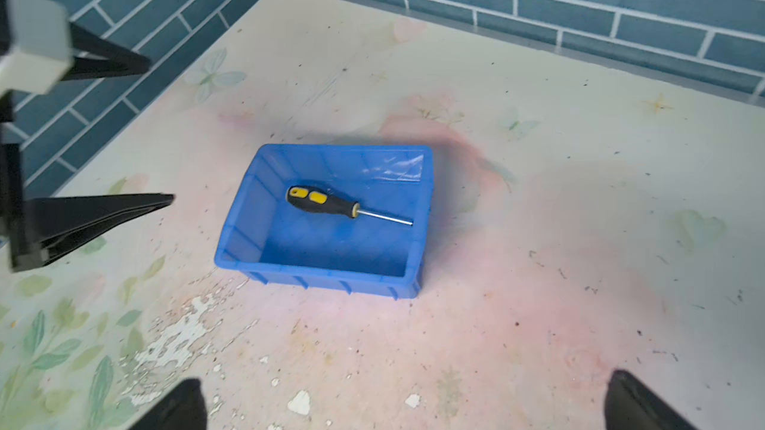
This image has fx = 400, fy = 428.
Would the screwdriver remain out ahead of the end effector after it moves 8 inches forward? Write 1 for yes and 0 for no.
1
Estimate the left/right move needed to align the gripper with the screwdriver.
4 inches left
